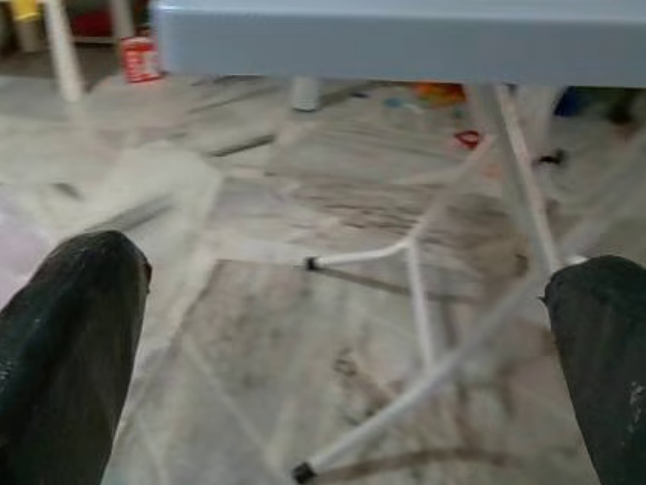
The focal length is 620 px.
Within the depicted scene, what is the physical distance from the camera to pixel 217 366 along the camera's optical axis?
1084 millimetres

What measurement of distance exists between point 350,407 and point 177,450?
0.286m

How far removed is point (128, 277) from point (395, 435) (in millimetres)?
952

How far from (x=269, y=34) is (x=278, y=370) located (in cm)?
77.7

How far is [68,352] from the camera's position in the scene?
0.215ft

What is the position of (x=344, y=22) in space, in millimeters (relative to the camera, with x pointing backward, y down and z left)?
(-382, -134, -12)

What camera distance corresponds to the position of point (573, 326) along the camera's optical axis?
9.7 cm

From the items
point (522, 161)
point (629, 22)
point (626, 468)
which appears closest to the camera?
point (626, 468)

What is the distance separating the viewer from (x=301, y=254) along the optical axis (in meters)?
1.337

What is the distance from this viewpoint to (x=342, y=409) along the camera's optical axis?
1019mm

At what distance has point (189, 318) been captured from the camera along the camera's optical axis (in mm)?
1176

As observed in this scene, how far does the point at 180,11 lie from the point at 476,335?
600 millimetres

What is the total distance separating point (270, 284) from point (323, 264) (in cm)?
11.7

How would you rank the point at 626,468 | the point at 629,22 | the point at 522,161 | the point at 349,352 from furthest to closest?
1. the point at 349,352
2. the point at 522,161
3. the point at 629,22
4. the point at 626,468

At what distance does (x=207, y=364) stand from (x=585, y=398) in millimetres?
1041

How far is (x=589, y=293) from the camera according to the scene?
0.091 m

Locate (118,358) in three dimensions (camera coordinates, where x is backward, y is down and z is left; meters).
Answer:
(-0.085, 0.016, 0.029)

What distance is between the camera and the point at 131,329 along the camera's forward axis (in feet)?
0.301

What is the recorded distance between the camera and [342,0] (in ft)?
1.274

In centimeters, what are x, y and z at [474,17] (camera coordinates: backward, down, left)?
(-37.3, -13.1, -8.8)

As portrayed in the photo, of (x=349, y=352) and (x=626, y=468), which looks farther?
(x=349, y=352)

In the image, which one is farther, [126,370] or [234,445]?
[234,445]

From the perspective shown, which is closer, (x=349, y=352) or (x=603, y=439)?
(x=603, y=439)
